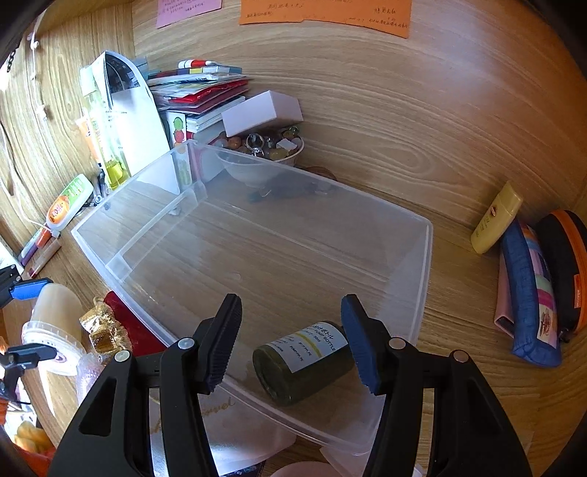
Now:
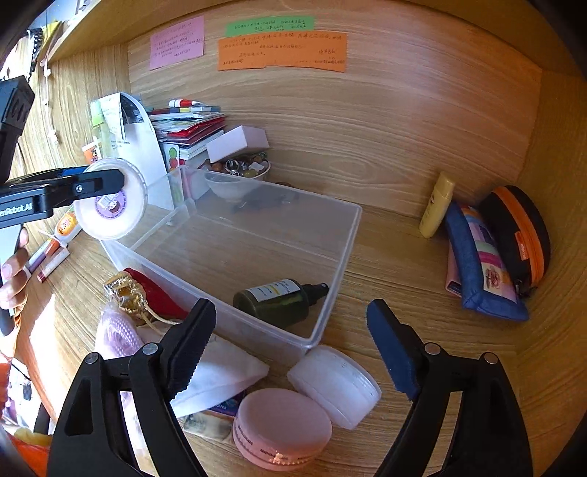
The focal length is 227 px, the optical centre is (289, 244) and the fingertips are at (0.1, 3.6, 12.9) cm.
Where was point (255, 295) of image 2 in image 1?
[286, 360]
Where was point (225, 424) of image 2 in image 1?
out of view
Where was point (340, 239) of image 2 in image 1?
[391, 253]
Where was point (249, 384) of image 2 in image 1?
[273, 453]
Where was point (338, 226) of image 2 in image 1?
[389, 237]
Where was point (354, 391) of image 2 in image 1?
out of view
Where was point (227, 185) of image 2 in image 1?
[246, 167]
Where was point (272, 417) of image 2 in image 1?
out of view
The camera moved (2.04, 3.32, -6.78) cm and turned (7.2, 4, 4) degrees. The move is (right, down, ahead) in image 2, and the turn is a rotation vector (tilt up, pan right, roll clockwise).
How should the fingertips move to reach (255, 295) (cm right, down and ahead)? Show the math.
Same point in image 1: (286, 360)
Lens distortion: small
With the camera's turn undone = (286, 360) rotated by (-7.2, -4, -4) degrees = (279, 399)
Parallax in y = 399 - 295 = 104 px
Pixels from centre = 399 - 244 = 155 px
Depth = (focal length × move down - pixels from centre × move ahead) / parallax = (227 × 3.32 - 155 × (-6.78)) / 104 = (753.64 - (-1050.9)) / 104 = 1804.54 / 104 = 17.4 cm
Right of the camera ≈ -2.7 cm
Down from the camera ≈ 4.0 cm
Offset = (right, down, depth) - fingertips = (-2.7, 4.0, 17.4) - (0.1, 3.6, 12.9) = (-2.8, 0.4, 4.5) cm
Between the fingers? no
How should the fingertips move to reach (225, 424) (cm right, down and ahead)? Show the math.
Same point in image 1: out of view, so can't triangulate
Estimated depth ≈ 12.5 cm
Right of the camera ≈ -4.8 cm
Down from the camera ≈ 13.5 cm
Offset = (right, down, depth) - fingertips = (-4.8, 13.5, 12.5) - (0.1, 3.6, 12.9) = (-4.9, 9.9, -0.4) cm
Between the fingers? no
